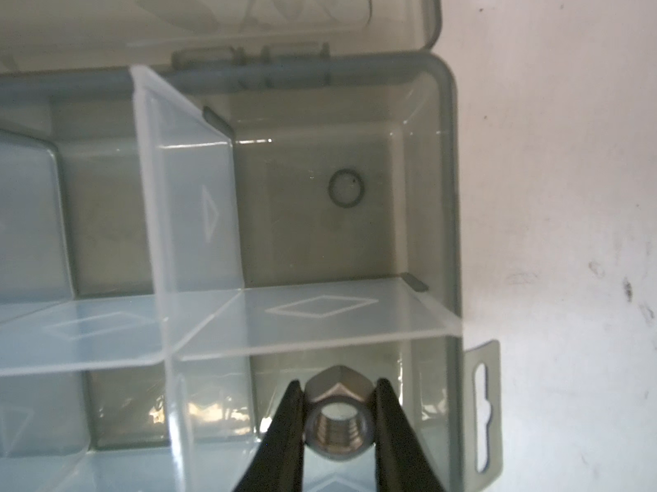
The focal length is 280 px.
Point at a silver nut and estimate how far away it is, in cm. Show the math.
Location: (339, 420)
Endpoints: (306, 412), (371, 412)
Apparent span = 371 - 306 = 65 px
Actual span: about 2.0 cm
Depth = focal length * actual span / apparent span = 280 * 2.0 / 65 = 8.6 cm
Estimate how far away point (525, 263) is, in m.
0.125
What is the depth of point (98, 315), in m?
0.099
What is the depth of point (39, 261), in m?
0.111
